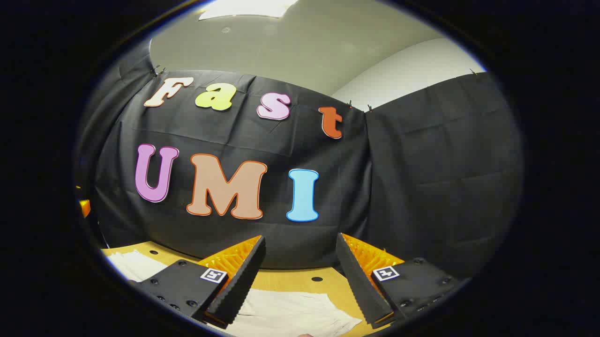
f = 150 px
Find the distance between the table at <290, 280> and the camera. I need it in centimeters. 54
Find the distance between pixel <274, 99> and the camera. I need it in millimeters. 870
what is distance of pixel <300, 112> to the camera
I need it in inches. 36
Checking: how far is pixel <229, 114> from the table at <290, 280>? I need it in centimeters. 102
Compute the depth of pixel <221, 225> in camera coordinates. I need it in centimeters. 58
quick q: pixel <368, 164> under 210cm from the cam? Yes
